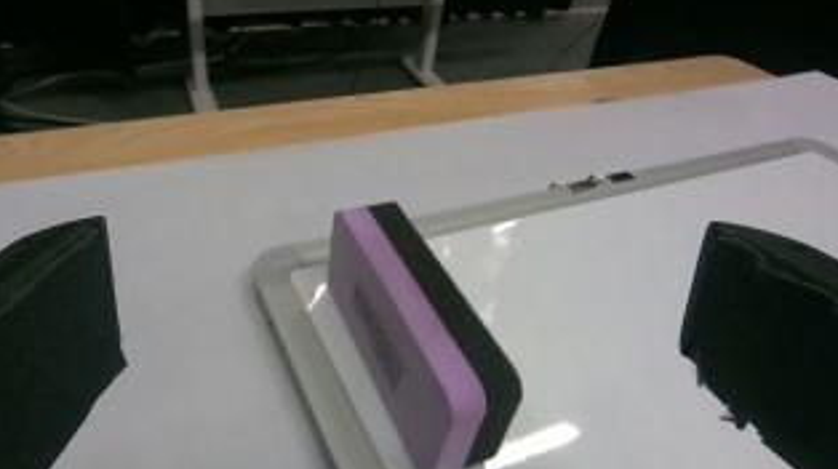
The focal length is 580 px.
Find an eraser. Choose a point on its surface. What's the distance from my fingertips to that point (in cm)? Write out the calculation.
Where the fingertips would meet: pixel (393, 257), depth ≈ 11.4 cm
Eraser: pixel (441, 369), depth ≈ 18.8 cm
Ahead = object depth - fingertip depth = 18.8 - 11.4 = 7.4 cm
Right of the fingertips ≈ 2.2 cm
Down from the fingertips ≈ 4.1 cm
Distance = √(ahead² + right² + down²) = √(7.4² + 2.2² + 4.1²) = 8.7 cm
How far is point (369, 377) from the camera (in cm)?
24.4
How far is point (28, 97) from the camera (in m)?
1.744
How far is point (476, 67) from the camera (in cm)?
224.3
